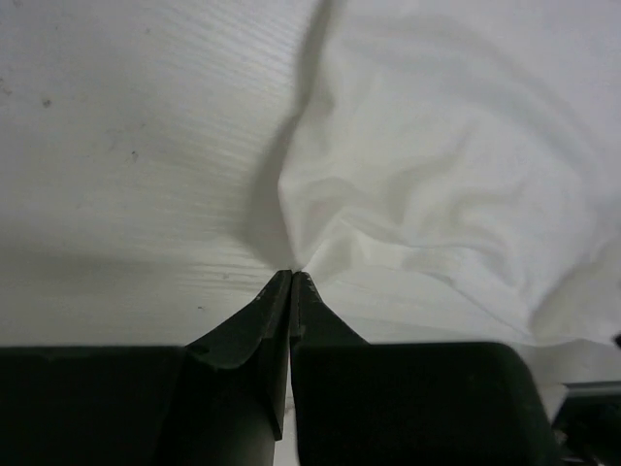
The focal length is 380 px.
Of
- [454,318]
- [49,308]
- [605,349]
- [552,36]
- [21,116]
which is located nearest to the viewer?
[21,116]

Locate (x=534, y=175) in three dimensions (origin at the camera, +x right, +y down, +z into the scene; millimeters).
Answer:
(154, -42, 251)

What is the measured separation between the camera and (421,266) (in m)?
0.231

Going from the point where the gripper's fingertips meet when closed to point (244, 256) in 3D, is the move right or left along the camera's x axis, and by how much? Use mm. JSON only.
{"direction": "left", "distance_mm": 23}

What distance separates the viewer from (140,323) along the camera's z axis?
16.7 centimetres

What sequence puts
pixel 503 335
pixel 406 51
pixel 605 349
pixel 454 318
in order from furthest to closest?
pixel 605 349, pixel 503 335, pixel 454 318, pixel 406 51

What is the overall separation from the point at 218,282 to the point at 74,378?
0.481 feet

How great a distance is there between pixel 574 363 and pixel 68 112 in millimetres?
467

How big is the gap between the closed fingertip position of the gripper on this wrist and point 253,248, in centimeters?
3.7

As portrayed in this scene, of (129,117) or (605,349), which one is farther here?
(605,349)

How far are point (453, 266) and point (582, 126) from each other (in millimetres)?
134

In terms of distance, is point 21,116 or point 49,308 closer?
point 21,116

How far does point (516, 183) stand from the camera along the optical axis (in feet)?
0.805

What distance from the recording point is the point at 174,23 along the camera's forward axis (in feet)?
0.445

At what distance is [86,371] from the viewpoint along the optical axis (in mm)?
32

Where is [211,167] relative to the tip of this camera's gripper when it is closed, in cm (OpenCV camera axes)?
(-3.4, -4.6, 0.9)

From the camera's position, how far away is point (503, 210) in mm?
248

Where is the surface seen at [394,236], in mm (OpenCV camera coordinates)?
(51, -1, 212)

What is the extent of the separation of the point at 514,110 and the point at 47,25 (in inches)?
9.16

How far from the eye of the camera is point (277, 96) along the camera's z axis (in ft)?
0.526

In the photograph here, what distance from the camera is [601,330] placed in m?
0.356

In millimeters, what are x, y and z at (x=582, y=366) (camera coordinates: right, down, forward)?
(291, 133, 390)

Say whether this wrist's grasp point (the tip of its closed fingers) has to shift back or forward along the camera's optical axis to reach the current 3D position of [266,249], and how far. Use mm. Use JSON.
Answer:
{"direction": "forward", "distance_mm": 32}

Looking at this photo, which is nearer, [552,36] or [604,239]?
[552,36]

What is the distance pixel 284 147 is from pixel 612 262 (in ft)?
1.127

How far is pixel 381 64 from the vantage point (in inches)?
6.93

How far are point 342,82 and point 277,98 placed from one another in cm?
3.2
